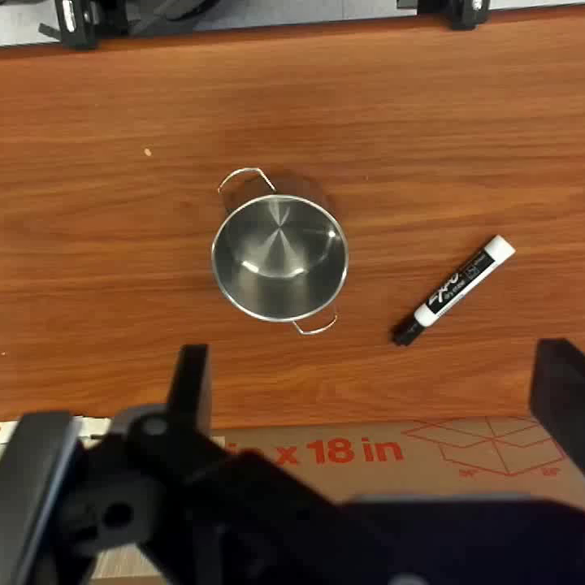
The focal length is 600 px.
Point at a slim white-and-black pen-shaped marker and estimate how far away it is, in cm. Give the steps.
Pixel: (455, 290)
Endpoints: (392, 342), (508, 241)
Size in the image = √((508 - 392)² + (342 - 241)²) = 154 px
Physical size ≈ 12.5 cm
Depth = focal length · physical size / size in the image = 600 · 12.5 / 154 = 48.7 cm
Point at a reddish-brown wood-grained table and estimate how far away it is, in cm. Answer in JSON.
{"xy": [59, 243], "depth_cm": 48.2}
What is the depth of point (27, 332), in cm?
52.0
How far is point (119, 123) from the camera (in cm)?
43.9
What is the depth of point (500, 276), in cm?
49.3
